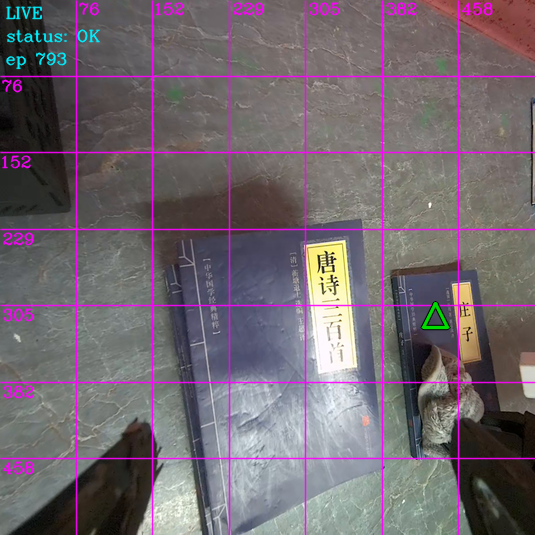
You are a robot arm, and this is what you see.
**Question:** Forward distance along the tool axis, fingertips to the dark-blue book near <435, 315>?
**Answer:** 9.1 inches

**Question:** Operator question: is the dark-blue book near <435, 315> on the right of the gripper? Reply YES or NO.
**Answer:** YES

